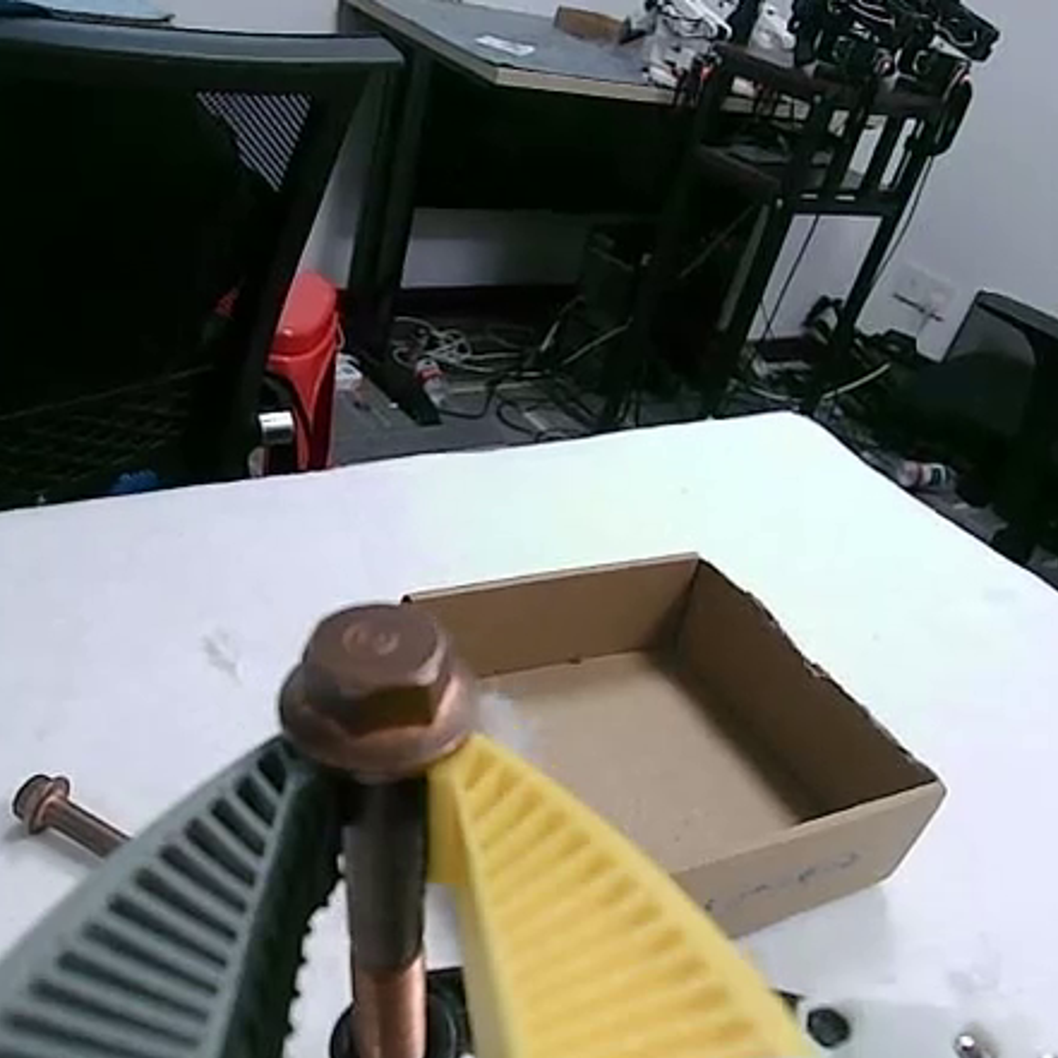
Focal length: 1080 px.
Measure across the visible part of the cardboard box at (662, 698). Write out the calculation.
Physical span ≈ 17.2 cm
Edge pixels: (522, 580), (877, 880)
Apparent span = √((877 − 522)² + (880 − 580)²) = 465 px
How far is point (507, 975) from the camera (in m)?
0.091
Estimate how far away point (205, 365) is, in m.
0.779
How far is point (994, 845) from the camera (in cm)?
44.1
